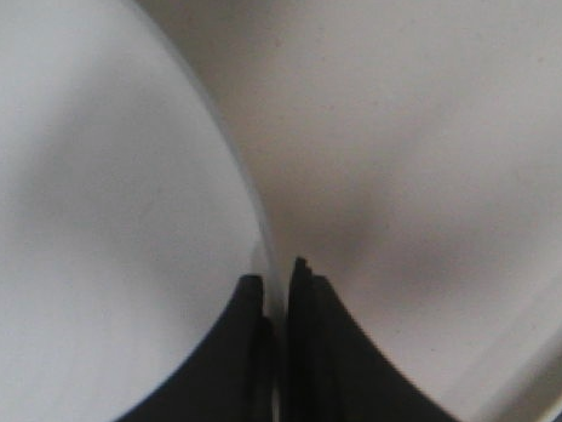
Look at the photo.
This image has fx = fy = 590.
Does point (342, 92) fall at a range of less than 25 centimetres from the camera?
yes
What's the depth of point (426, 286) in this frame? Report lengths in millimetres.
roughly 161 millimetres
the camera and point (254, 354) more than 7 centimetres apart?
yes
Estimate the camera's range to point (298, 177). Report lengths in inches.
roughly 6.1 inches
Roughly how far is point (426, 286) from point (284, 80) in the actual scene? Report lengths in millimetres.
roughly 67 millimetres
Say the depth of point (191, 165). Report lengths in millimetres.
roughly 146 millimetres
